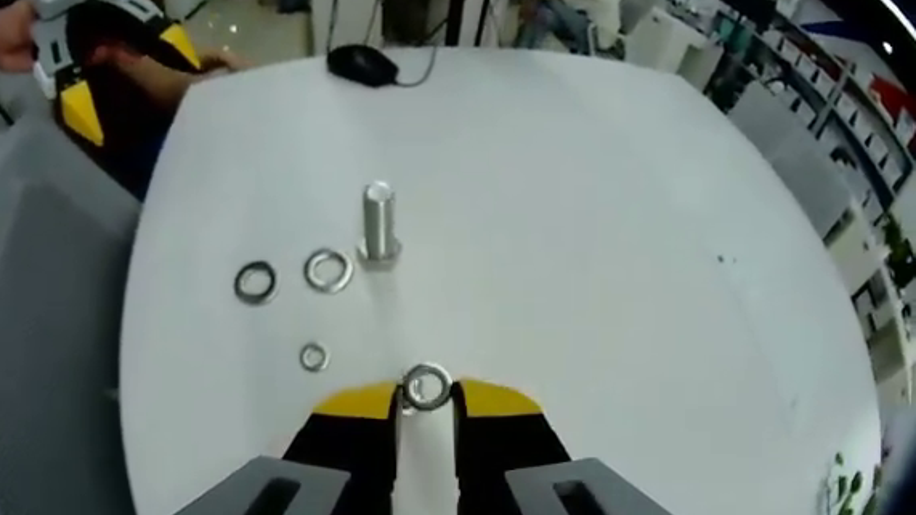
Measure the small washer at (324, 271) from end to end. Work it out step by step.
Real span ≈ 3.5 cm
Edges: (305, 271), (352, 271)
Span in the image = 352 − 305 = 47 px
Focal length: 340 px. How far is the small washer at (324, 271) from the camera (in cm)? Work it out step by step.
Depth = focal length × real span / span in the image = 340 × 3.5 / 47 = 25.3 cm
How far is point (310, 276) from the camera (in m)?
0.235
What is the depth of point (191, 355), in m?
0.188
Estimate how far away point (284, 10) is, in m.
2.806
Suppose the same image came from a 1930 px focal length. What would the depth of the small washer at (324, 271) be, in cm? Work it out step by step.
Depth = focal length × real span / span in the image = 1930 × 3.5 / 47 = 143.7 cm
